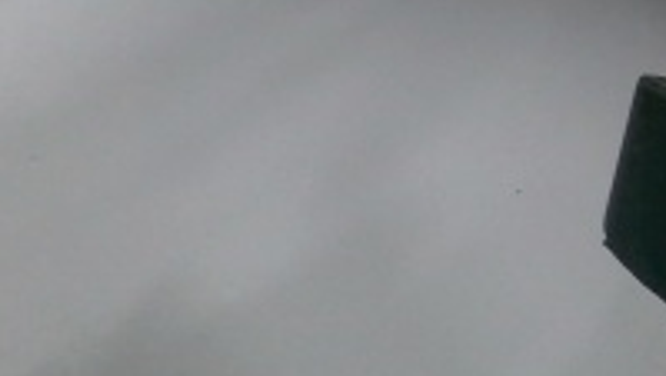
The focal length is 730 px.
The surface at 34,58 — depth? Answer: 16.8 cm
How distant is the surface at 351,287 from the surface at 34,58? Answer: 9.4 cm
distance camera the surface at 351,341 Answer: 14.8 cm
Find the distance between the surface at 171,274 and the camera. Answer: 14.6 cm
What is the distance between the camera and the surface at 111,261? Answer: 14.5 cm
